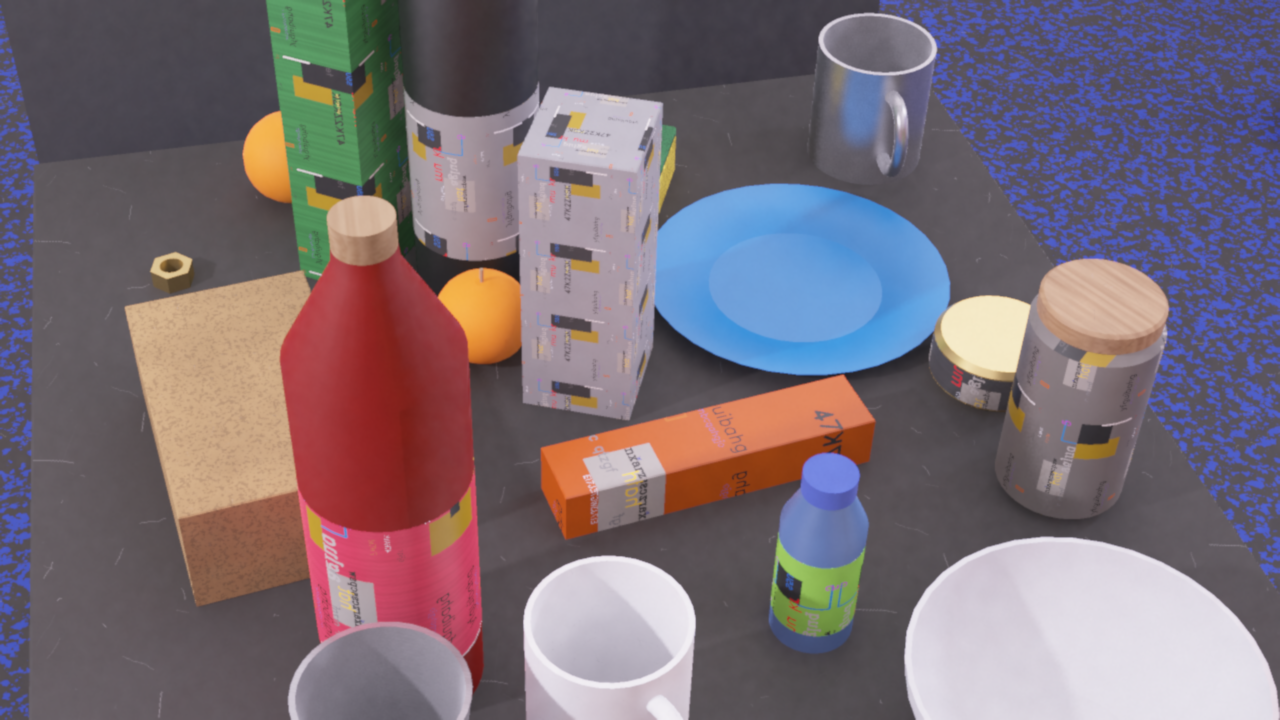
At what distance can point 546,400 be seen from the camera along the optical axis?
3.719ft

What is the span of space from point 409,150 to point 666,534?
31.6 centimetres

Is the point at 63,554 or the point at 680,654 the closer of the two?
the point at 680,654

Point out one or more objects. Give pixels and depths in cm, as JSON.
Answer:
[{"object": "box", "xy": [702, 455], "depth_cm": 105.7}, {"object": "jar", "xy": [1081, 388], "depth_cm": 99.9}]

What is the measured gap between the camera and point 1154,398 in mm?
2349

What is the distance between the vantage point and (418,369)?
2.603 feet

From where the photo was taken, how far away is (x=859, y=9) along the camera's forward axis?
1.56 meters

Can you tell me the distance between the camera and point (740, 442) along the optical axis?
1.07m

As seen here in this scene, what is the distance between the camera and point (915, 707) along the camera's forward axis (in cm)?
88.7

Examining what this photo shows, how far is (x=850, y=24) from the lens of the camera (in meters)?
1.33

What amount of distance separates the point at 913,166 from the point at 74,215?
0.63 meters

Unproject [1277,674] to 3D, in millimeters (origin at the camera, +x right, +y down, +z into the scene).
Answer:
(360, 177, 988)

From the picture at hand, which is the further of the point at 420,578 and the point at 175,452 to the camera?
the point at 175,452

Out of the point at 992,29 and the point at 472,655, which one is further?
the point at 992,29

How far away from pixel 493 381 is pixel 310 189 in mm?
180

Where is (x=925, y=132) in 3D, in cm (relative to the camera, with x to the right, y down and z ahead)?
(22.7, -18.1, 139.1)

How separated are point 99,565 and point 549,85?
661 mm

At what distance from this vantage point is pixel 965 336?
1.15m
